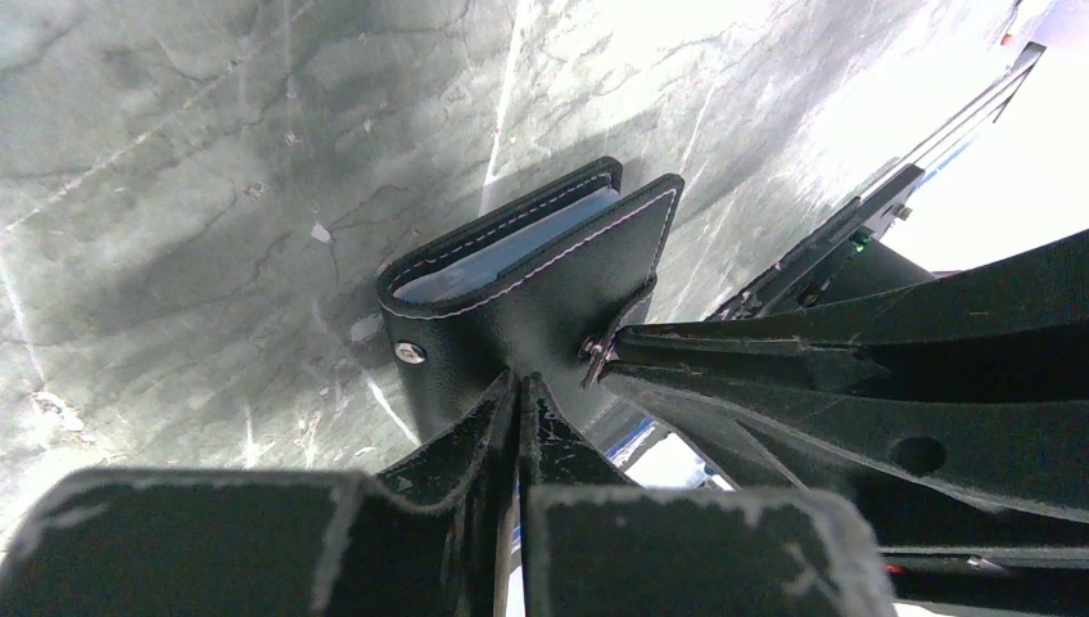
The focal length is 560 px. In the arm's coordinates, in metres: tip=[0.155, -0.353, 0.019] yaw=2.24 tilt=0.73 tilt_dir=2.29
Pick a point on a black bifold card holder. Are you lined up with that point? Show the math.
Black bifold card holder: at (515, 295)
Spot straight below the gripper: (484, 341)
Gap right in the picture: about -0.004 m
Gap up in the picture: about 0.039 m
Picture right, in the arm's axes = (cos(yaw), sin(yaw)) = (cos(2.24), sin(2.24)) = (-0.620, 0.784)
Picture up, in the arm's axes = (-sin(yaw), cos(yaw)) = (-0.784, -0.620)
Move = gap right * picture right + gap up * picture up = -0.004 * (-0.620, 0.784) + 0.039 * (-0.784, -0.620) = (-0.028, -0.027) m
Goal = tip + move = (0.155, -0.353) + (-0.028, -0.027) = (0.127, -0.380) m
Length of the move = sqrt((-0.028)^2 + (-0.027)^2) = 0.039 m
Lined up (within 0.02 m)? 0.039 >= 0.02, so no
